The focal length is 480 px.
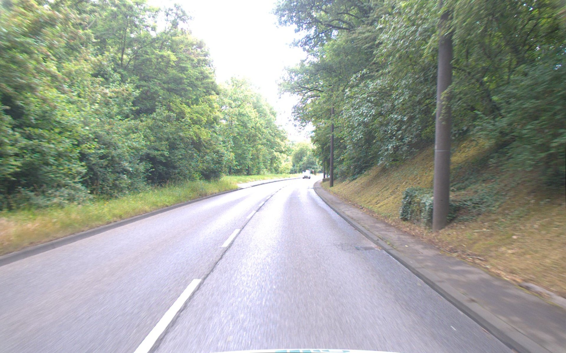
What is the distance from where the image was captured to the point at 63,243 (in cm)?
960

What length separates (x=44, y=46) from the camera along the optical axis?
28.3 ft

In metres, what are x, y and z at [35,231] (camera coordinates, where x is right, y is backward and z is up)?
(-5.11, -9.65, -1.11)

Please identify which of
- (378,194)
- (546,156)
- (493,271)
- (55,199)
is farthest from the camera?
(378,194)

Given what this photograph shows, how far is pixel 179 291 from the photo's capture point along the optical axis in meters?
6.22

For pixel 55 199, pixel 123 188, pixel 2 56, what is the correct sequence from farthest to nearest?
pixel 123 188 > pixel 55 199 > pixel 2 56

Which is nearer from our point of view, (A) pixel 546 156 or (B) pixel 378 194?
(A) pixel 546 156

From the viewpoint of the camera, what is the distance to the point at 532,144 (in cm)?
911

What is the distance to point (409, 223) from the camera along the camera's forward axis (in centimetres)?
1305

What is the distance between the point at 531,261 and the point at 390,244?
3.18 metres

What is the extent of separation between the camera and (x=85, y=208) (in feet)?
41.4

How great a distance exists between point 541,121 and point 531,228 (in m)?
2.09

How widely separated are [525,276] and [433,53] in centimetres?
596

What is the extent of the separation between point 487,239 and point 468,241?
0.34 meters

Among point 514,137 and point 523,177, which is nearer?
point 514,137

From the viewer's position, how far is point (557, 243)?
7336 mm

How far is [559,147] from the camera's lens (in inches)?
345

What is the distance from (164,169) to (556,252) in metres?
19.1

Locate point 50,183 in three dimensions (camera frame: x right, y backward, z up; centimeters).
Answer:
(-618, -1238, -25)

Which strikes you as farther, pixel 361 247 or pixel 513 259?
pixel 361 247

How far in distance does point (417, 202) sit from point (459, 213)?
71.2 inches

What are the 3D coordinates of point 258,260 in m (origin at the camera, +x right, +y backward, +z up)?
(-0.51, -8.43, -1.47)

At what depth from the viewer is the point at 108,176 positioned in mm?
16301
